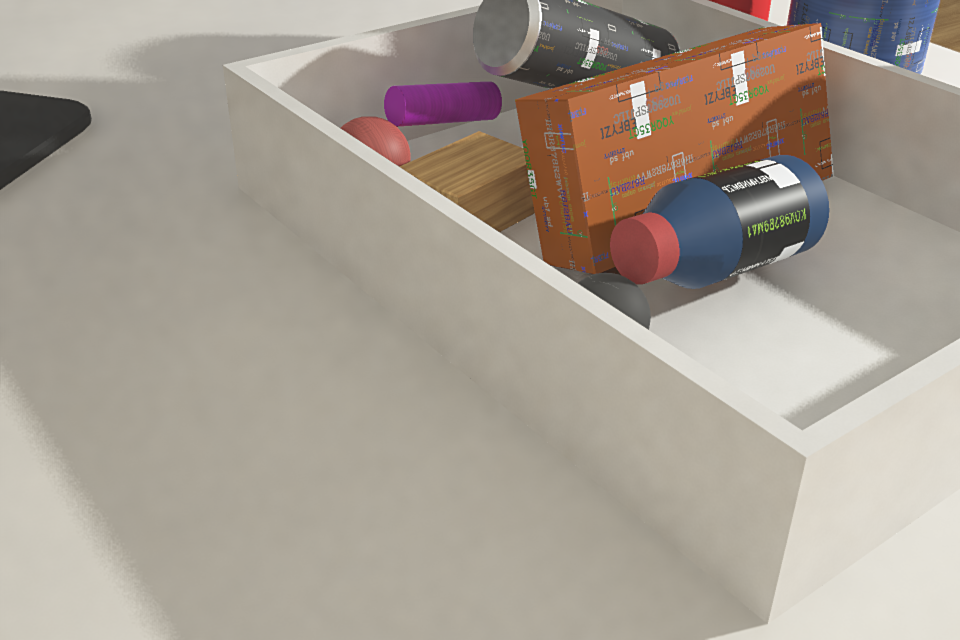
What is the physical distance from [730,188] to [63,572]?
1.045 feet

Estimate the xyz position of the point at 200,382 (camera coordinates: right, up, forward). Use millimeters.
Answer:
(-124, -28, 478)

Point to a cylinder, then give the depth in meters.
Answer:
(442,103), 0.613 meters

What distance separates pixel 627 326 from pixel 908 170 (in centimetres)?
29.9

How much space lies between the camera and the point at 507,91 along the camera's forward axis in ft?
2.339

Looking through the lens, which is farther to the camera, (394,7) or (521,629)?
(394,7)

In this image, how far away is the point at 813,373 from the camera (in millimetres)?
481

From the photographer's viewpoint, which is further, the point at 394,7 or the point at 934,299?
the point at 394,7

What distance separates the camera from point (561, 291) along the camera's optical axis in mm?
402

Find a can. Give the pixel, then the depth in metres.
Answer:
(562, 40), 0.594 metres

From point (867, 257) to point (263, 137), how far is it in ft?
1.068

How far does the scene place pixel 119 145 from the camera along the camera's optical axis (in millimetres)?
680

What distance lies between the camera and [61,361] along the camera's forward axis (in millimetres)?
490

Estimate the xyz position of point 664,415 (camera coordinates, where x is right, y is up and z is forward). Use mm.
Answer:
(64, -33, 376)

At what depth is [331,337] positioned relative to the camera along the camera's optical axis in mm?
507

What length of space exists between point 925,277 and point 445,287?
254mm

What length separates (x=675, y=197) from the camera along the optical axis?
484 mm

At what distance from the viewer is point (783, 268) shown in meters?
0.556
